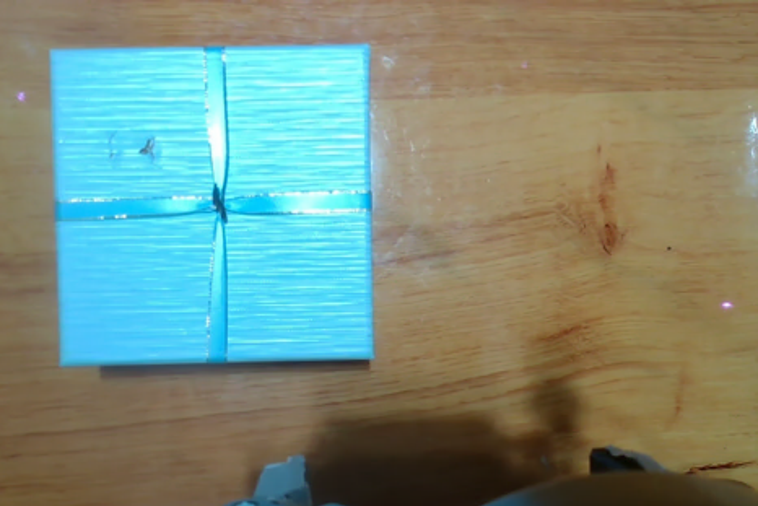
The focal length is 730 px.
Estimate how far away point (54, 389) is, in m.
0.429
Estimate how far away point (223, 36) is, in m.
0.422
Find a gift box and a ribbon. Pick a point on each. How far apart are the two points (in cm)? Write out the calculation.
Gift box: pixel (213, 143), depth: about 34.8 cm
Ribbon: pixel (296, 202), depth: about 34.9 cm
Difference across the image: about 4.8 cm
Depth difference = 34.9 - 34.8 = 0.1 cm
Straight-line distance = sqrt(difference across the image^2 + depth difference^2) = sqrt(4.8^2 + 0.1^2) = 4.8 cm
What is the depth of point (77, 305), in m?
0.351
